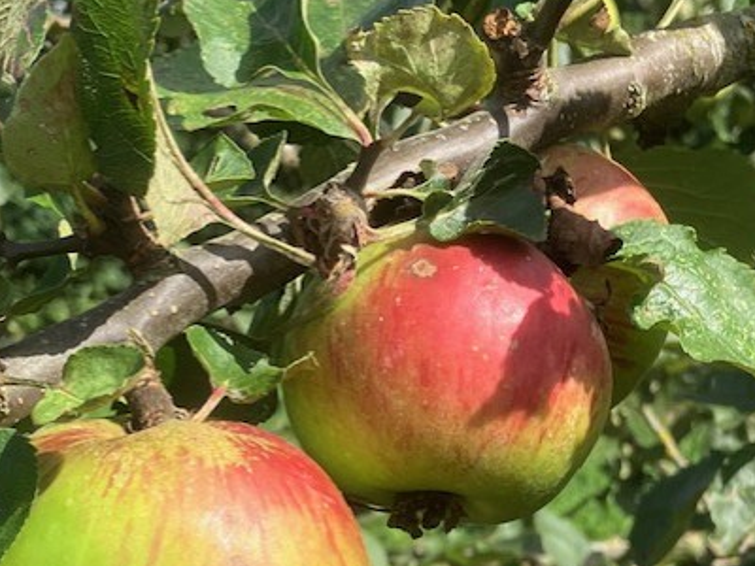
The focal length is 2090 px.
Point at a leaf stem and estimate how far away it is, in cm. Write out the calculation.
Location: (221, 204)
Opposite edges: (155, 110), (308, 266)
Apparent size = √((308 - 155)² + (266 - 110)²) = 219 px
Physical size ≈ 4.6 cm
Depth = focal length × physical size / apparent size = 2090 × 4.6 / 219 = 43.9 cm
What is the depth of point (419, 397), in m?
0.44
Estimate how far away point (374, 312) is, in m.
0.44
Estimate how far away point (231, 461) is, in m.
0.41
